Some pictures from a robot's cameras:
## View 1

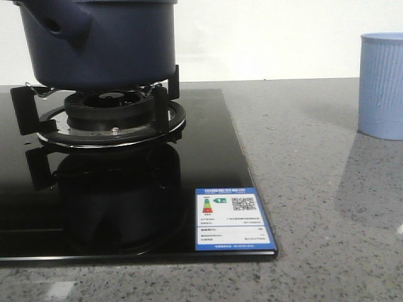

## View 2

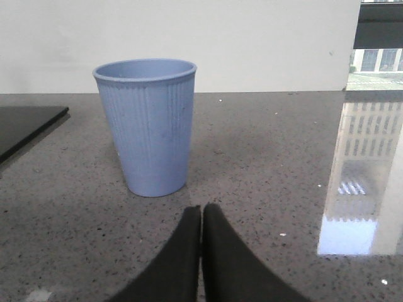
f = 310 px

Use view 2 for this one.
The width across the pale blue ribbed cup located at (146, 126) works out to 6.6 cm.
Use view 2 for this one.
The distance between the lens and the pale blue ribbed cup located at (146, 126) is 23.4 cm.
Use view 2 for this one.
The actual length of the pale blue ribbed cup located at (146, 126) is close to 12.6 cm.
